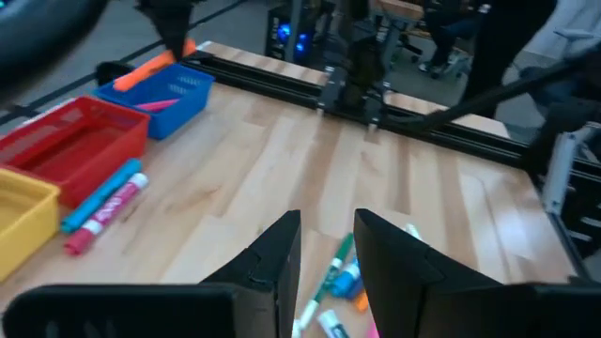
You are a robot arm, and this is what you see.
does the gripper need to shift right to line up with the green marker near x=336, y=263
Yes.

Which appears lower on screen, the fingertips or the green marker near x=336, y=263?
The green marker near x=336, y=263.

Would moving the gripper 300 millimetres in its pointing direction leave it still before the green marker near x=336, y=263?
No.

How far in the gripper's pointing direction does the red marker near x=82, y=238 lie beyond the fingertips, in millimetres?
175 millimetres.

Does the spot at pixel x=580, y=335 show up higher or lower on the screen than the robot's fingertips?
Lower.

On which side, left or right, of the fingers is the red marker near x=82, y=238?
Left.

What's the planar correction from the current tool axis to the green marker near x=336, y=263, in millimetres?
29 millimetres right / 164 millimetres down.

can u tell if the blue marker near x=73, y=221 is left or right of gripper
Left.

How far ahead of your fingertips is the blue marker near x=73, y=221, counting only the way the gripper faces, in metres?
0.191 metres.

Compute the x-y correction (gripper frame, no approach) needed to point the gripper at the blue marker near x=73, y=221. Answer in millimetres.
259 millimetres left / 106 millimetres down.

